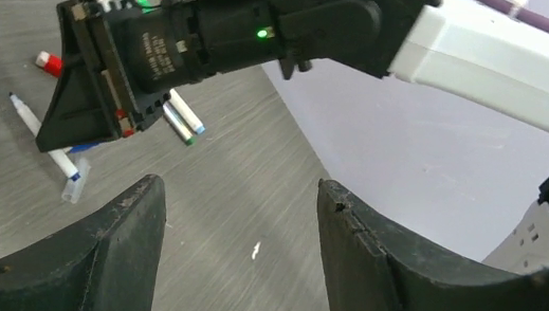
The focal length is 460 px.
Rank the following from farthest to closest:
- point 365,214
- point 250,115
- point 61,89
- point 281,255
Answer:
1. point 250,115
2. point 281,255
3. point 61,89
4. point 365,214

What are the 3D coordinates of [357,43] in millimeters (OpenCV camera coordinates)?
(48, -65, 267)

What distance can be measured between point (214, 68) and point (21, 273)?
248 millimetres

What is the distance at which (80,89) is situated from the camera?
1.044ft

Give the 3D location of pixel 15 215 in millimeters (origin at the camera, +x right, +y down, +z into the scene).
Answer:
(-195, 45, 334)

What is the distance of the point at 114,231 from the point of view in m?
0.095

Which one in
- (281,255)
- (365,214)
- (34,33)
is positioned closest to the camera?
(365,214)

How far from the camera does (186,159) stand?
516 mm

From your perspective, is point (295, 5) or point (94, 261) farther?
point (295, 5)

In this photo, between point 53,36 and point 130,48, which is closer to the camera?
point 130,48

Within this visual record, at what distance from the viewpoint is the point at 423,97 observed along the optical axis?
729 millimetres

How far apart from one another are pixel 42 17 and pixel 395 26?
35.1 cm

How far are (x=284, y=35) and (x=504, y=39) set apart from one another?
0.128 metres

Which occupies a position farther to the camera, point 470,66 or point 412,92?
point 412,92

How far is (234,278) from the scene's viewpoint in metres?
0.497

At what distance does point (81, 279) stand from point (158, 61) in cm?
24.3

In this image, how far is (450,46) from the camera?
0.885 ft

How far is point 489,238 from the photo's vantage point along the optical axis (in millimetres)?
773

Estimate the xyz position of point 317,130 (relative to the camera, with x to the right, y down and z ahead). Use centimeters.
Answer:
(7.4, -4.4, 80.1)

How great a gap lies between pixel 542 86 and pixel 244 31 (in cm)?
18.2

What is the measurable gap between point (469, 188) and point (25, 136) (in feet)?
2.138

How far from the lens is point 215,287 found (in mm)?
469

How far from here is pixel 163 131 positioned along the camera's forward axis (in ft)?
1.657
